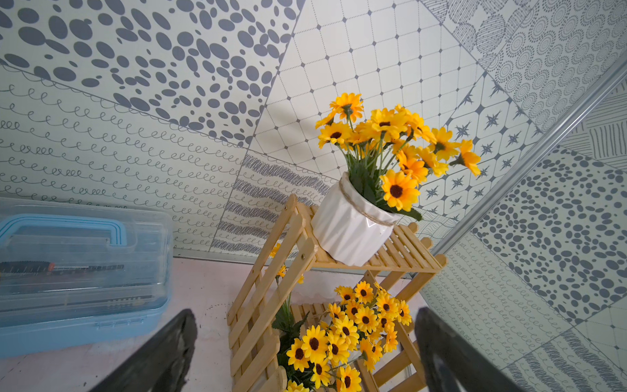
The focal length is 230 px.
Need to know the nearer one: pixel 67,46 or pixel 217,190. pixel 67,46
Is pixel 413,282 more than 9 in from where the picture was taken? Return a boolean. true
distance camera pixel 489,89 21 in
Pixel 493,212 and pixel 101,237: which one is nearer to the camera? pixel 101,237
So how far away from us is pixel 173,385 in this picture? 3 in
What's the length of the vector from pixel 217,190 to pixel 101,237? 8 in
